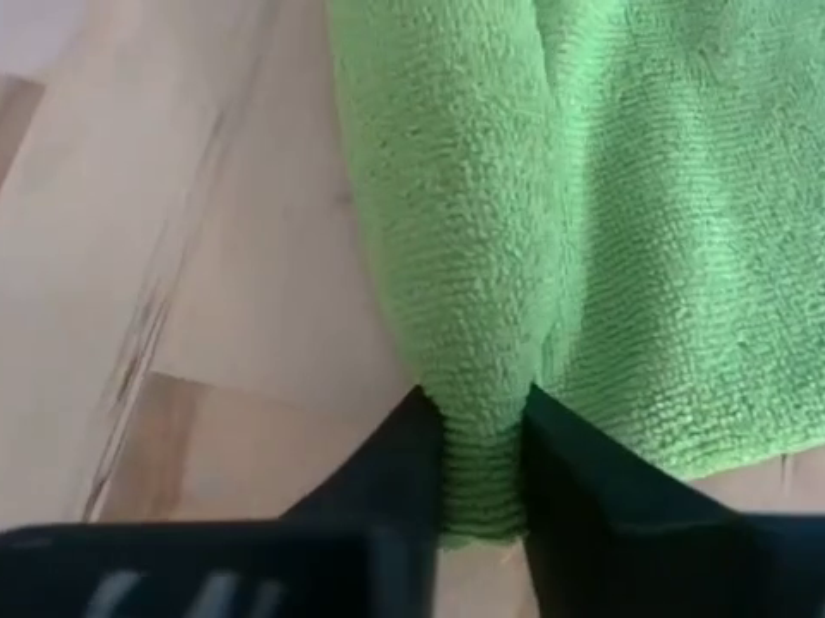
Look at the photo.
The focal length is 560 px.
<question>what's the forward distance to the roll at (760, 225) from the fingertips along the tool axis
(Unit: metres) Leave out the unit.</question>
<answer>0.024</answer>
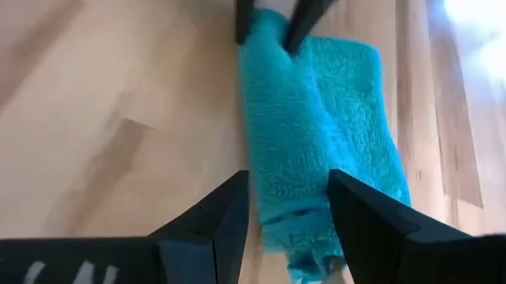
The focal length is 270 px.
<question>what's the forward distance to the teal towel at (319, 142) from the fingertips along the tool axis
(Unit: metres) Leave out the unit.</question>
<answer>0.024</answer>
